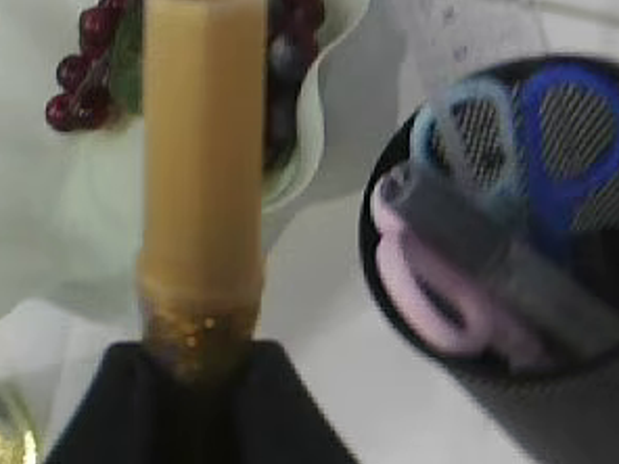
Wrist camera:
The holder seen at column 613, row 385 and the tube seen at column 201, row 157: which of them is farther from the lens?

The holder, by depth.

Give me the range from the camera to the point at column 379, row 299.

Close to 25.7 centimeters.

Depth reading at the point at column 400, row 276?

The point at column 400, row 276 sits about 24.6 centimeters away.

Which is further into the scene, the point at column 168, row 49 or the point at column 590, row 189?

The point at column 590, row 189.

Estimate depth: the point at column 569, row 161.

The camera is 27.2 centimeters from the point at column 569, row 161.

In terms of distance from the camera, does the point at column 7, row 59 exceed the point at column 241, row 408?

Yep

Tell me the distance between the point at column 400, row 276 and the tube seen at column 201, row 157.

About 15.7 centimeters.

